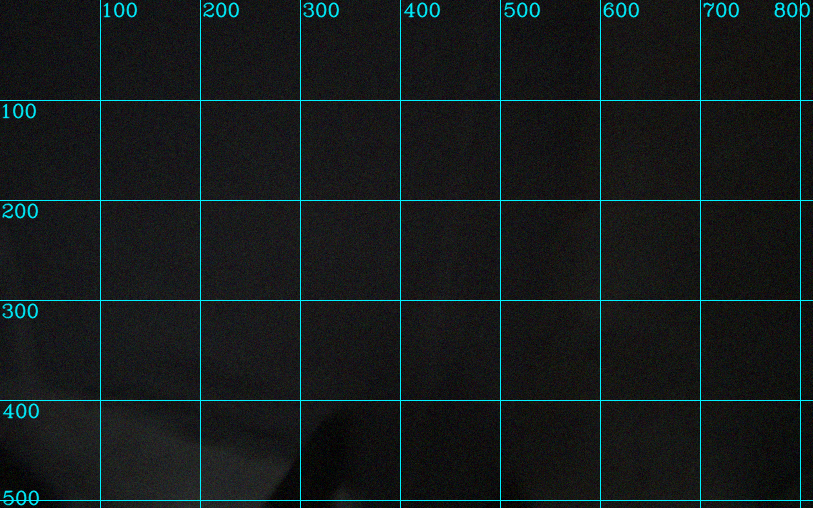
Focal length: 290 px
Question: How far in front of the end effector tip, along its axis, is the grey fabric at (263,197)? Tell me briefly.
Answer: About 16 millimetres along the axis.

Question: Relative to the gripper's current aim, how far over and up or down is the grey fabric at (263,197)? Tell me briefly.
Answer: Roughly 39 millimetres left and 67 millimetres up.

